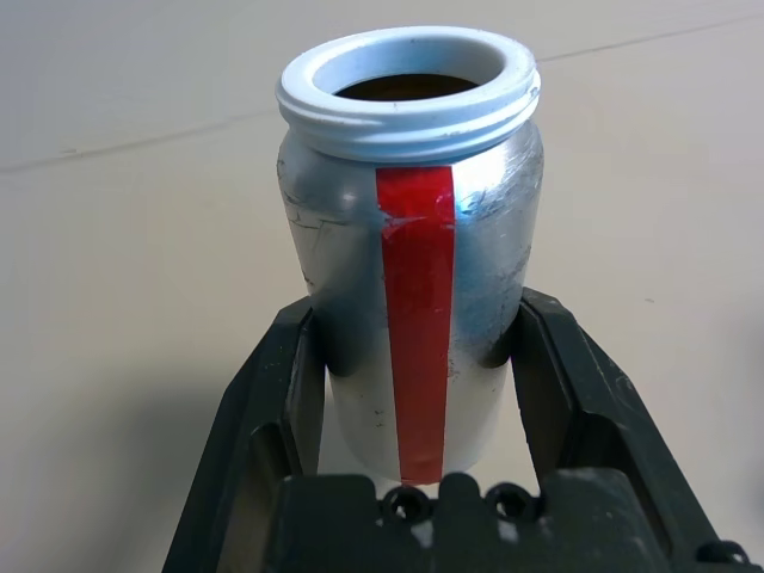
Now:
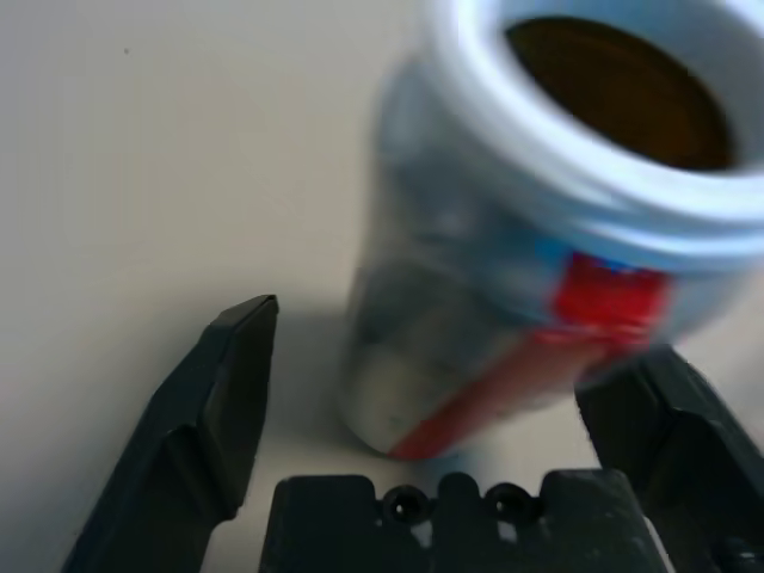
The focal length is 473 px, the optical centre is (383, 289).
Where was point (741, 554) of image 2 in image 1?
on the gripper
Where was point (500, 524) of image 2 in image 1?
on the gripper
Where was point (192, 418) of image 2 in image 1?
on the gripper
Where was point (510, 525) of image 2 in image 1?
on the gripper
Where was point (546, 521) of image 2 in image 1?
on the gripper
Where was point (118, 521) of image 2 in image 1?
on the gripper
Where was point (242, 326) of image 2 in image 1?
on the gripper
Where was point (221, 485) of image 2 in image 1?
on the gripper
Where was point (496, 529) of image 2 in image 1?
on the gripper
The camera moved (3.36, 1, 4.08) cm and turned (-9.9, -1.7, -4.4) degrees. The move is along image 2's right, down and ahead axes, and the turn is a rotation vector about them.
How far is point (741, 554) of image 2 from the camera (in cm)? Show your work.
In image 1: it moves with the camera, so can't triangulate
Estimated depth ≈ 5.9 cm
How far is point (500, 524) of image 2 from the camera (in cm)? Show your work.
In image 1: it moves with the camera, so can't triangulate
Estimated depth ≈ 5.7 cm
